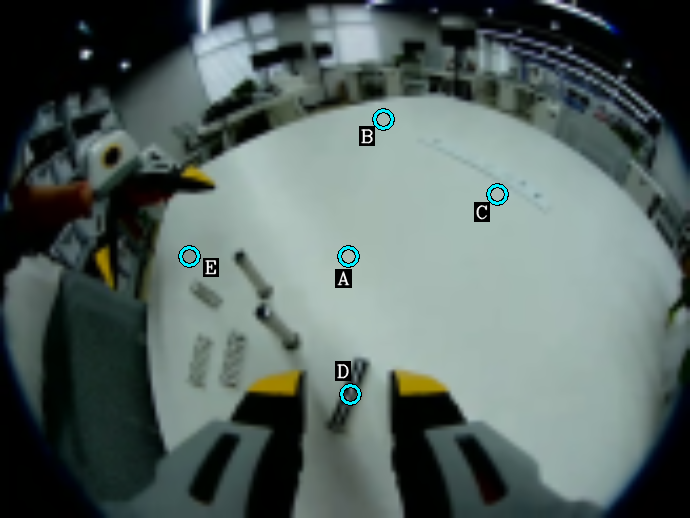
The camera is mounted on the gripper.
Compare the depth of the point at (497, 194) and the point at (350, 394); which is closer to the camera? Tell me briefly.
Going with the point at (350, 394).
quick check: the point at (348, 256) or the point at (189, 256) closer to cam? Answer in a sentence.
Pretty sure it's the point at (348, 256).
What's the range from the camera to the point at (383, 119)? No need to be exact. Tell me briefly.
Maybe 21 inches.
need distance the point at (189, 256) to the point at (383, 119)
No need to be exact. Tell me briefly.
Around 23 inches, point to point.
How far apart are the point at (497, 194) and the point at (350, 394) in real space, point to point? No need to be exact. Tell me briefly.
Close to 13 inches.
